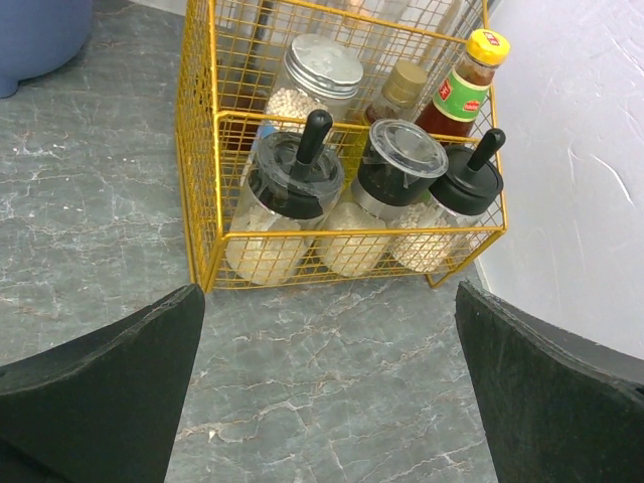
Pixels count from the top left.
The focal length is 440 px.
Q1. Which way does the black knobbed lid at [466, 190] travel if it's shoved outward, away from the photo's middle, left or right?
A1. Right

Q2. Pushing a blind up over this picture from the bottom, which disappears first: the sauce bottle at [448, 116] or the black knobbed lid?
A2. The black knobbed lid

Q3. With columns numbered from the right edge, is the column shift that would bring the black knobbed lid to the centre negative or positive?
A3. Positive

